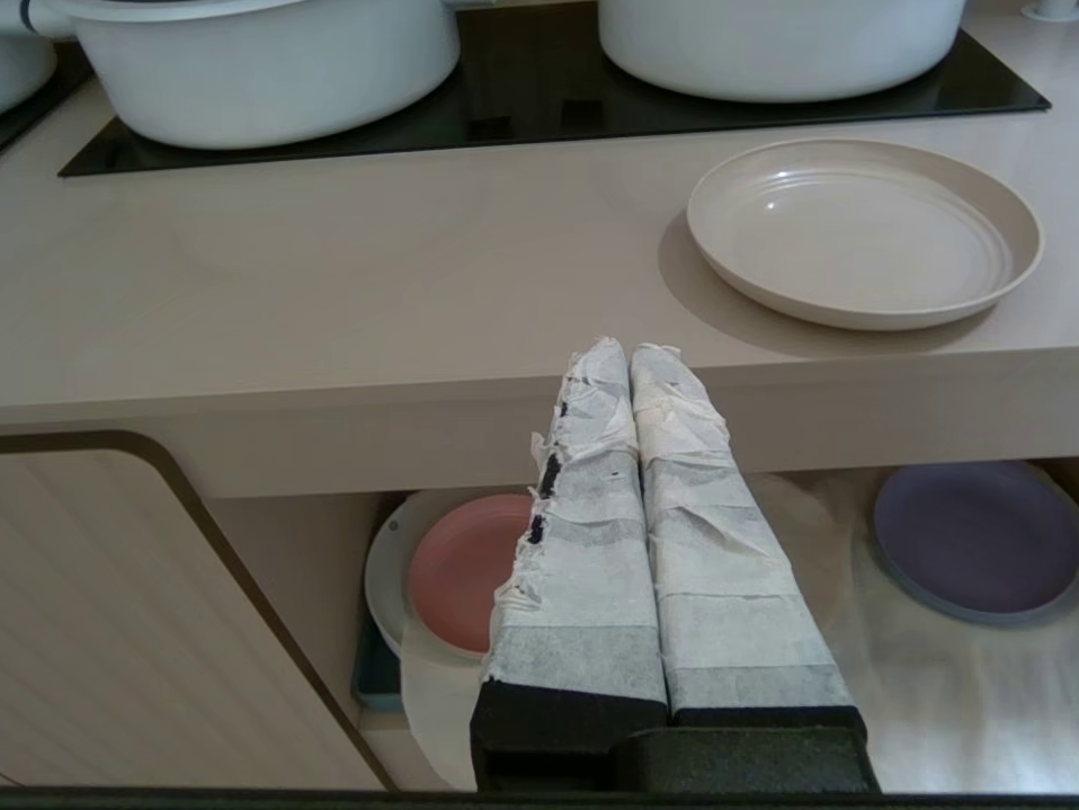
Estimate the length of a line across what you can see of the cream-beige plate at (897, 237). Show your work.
Actual size ≈ 19.7 cm
Opposite edges: (688, 219), (1041, 251)
Apparent size = √((1041 − 688)² + (251 − 219)²) = 354 px
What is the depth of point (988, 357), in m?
0.384
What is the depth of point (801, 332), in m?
0.398
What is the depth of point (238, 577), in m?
0.522
